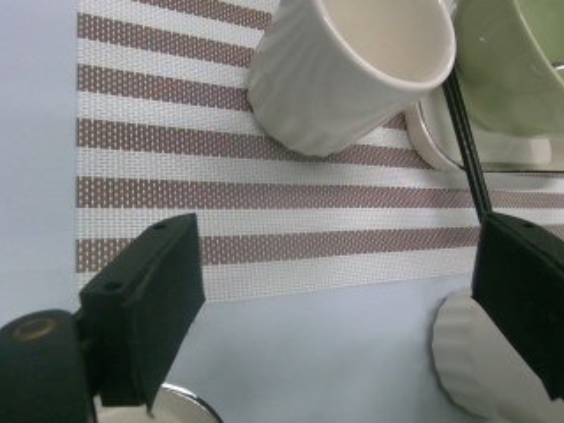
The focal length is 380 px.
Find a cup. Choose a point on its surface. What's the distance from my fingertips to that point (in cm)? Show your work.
Where the fingertips would meet: pixel (334, 236), depth ≈ 11.4 cm
Cup: pixel (342, 60), depth ≈ 11.7 cm
Ahead = object depth - fingertip depth = 11.7 - 11.4 = 0.3 cm
Right of the fingertips ≈ 0.3 cm
Down from the fingertips ≈ -5.4 cm
Distance = √(ahead² + right² + down²) = √(0.3² + 0.3² + (-5.4)²) = 5.4 cm
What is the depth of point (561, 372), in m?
0.072
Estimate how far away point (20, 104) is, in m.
0.133
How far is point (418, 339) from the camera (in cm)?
18.5
